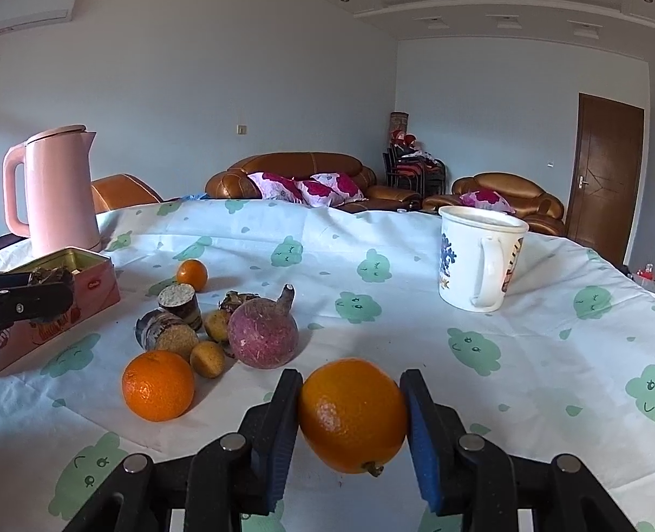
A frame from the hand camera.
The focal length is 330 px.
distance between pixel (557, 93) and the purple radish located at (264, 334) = 448.8 centimeters
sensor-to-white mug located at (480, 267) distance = 29.6 centimeters
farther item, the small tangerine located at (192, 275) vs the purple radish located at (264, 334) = The small tangerine
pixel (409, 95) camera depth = 427.0 centimeters
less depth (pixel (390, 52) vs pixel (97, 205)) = Pixel (97, 205)
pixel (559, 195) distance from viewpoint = 324.0 centimeters
